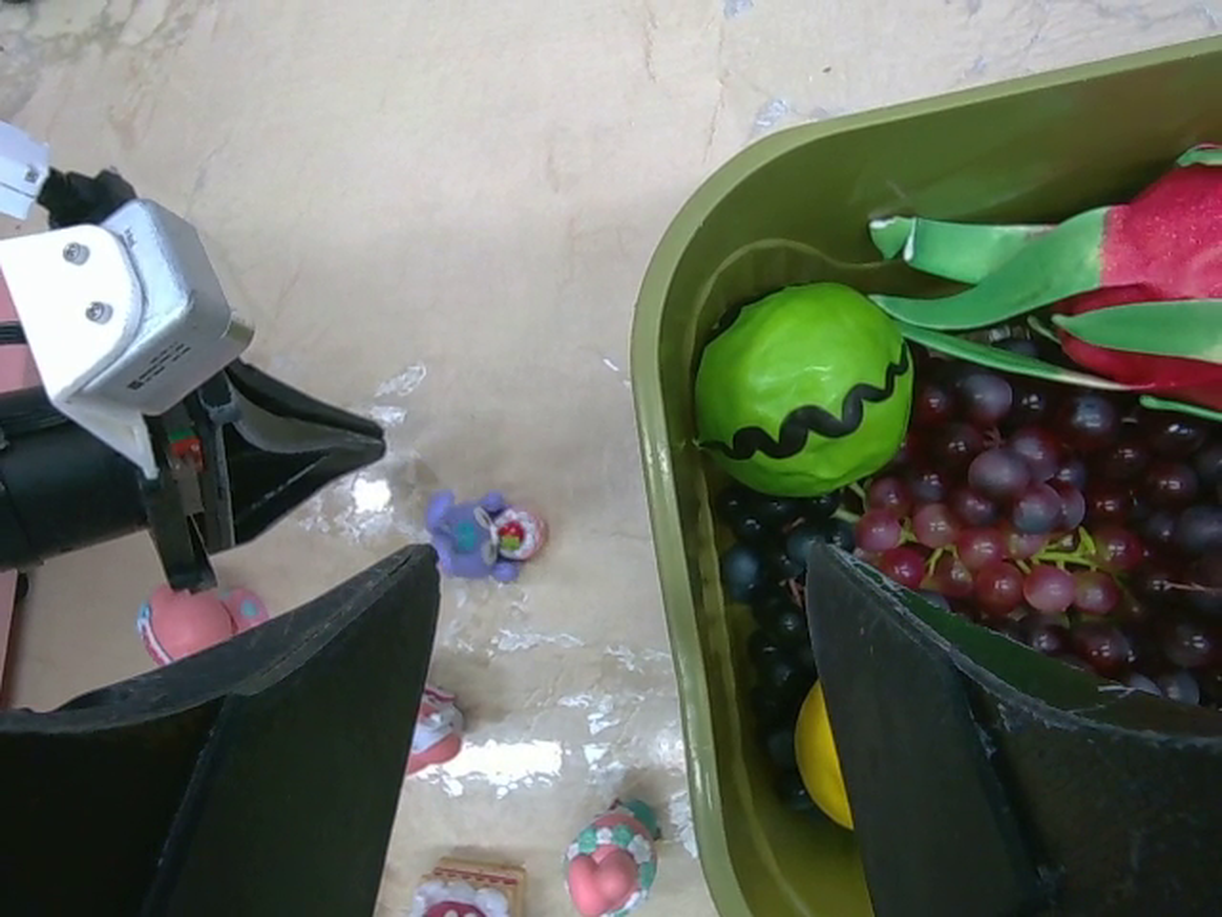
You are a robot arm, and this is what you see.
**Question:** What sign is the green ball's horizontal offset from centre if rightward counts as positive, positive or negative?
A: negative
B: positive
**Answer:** B

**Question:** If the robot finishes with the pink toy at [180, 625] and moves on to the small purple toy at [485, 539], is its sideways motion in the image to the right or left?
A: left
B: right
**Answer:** B

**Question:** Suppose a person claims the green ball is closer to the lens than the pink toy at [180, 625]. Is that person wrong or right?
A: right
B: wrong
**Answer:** A

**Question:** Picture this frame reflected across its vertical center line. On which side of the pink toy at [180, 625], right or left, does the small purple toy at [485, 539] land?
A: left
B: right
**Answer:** A

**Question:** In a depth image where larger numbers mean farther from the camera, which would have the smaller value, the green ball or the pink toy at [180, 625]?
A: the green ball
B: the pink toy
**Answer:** A

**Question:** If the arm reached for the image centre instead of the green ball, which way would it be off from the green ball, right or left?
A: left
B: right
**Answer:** A

